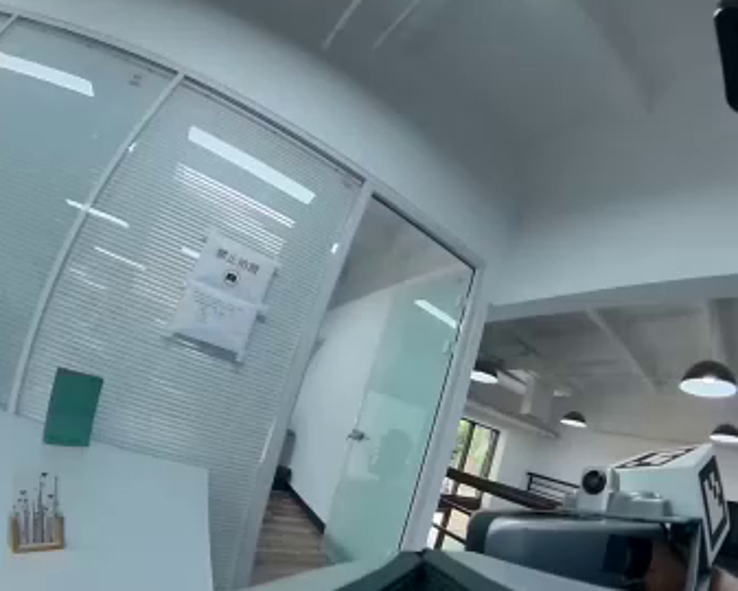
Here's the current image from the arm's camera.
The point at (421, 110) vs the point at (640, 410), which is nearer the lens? The point at (421, 110).
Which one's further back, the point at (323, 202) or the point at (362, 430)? The point at (362, 430).
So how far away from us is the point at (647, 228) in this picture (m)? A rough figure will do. Roughly 1.6 meters.
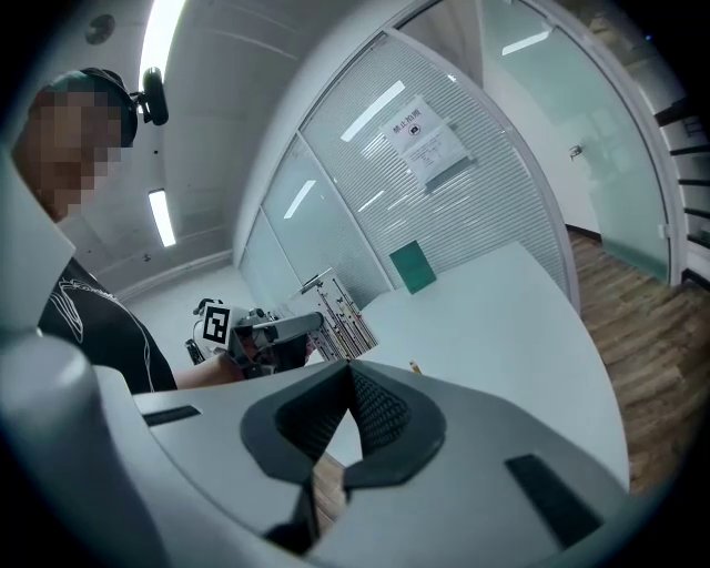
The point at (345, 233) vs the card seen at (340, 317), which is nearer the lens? The card seen at (340, 317).
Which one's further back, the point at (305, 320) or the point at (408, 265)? The point at (408, 265).
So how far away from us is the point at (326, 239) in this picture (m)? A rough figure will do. Roughly 1.5 meters.
